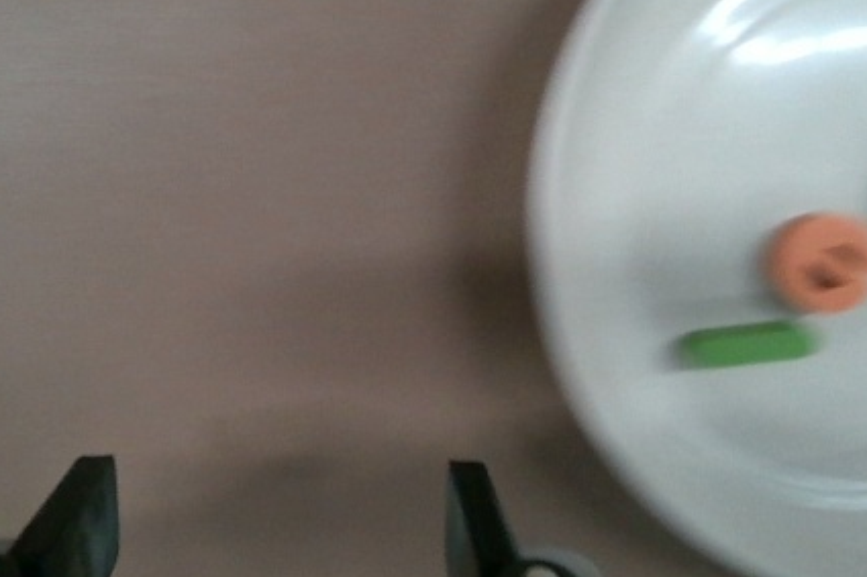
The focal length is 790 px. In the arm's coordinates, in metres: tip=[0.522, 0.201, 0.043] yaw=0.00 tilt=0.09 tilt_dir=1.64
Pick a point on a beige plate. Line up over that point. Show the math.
Beige plate: at (741, 84)
Going straight down, the gripper lands at: (297, 426)
Gap right in the image ≈ 0.117 m
Gap up in the image ≈ 0.089 m
Image right, in the arm's axes = (cos(yaw), sin(yaw)) = (cos(0.00), sin(0.00)) = (1.000, 0.000)
Image up, in the arm's axes = (-sin(yaw), cos(yaw)) = (0.000, 1.000)
Move = gap right * image right + gap up * image up = 0.117 * (1.000, 0.000) + 0.089 * (0.000, 1.000) = (0.117, 0.089) m
Target = tip + move = (0.522, 0.201) + (0.117, 0.089) = (0.639, 0.290) m
Length of the move = sqrt(0.117^2 + 0.089^2) = 0.147 m
Lined up before moving (within 0.02 m)? 0.147 >= 0.02, so no
